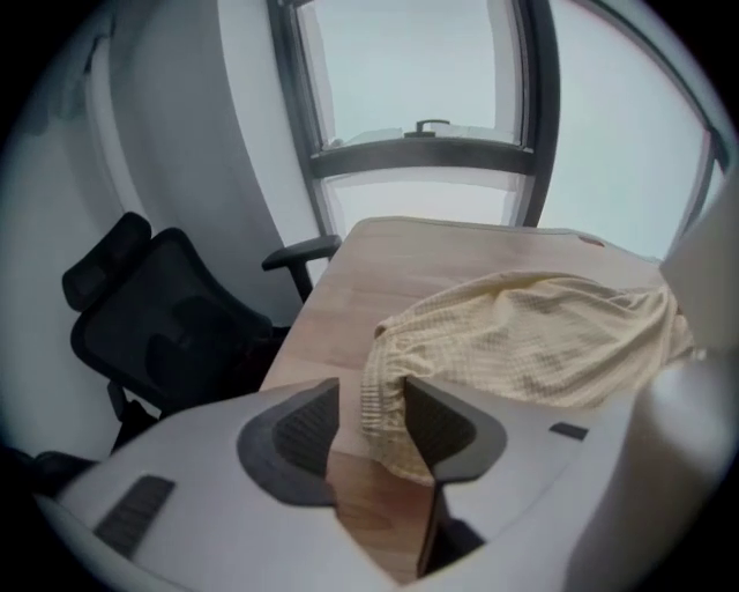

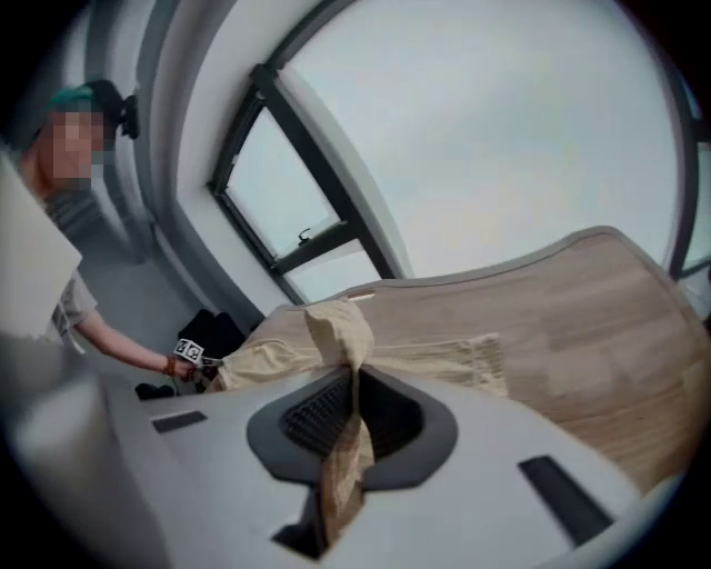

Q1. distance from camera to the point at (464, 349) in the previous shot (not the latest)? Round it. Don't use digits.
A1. sixteen centimetres

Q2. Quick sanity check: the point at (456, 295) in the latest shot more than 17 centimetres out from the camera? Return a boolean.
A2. true

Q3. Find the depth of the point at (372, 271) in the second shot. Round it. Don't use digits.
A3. ninety-two centimetres

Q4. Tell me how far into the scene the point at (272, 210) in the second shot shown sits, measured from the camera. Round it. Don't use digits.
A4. ninety-eight centimetres

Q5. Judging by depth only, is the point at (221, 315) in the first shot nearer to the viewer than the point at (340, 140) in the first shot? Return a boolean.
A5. true

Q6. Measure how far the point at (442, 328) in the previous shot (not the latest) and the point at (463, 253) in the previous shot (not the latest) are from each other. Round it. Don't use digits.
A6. eighteen centimetres

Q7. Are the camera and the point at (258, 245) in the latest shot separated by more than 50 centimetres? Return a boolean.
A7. true

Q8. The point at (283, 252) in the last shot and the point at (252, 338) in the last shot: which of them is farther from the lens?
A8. the point at (283, 252) in the last shot

